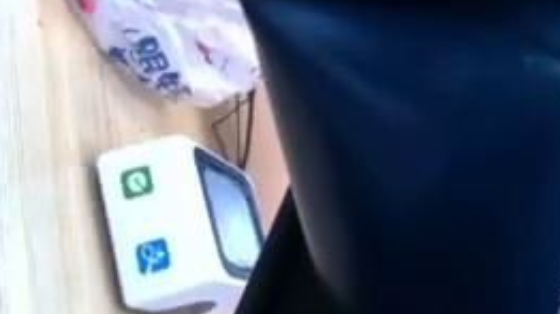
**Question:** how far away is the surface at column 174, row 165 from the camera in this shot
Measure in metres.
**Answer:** 0.420 m

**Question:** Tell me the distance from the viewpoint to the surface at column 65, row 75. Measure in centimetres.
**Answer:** 44.0 cm

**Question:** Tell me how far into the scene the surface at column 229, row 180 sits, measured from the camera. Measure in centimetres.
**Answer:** 47.4 cm

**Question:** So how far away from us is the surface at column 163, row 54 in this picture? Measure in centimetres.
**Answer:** 53.2 cm

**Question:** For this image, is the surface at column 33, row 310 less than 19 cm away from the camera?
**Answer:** no

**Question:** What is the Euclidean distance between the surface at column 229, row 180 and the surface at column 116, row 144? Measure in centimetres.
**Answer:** 7.8 cm

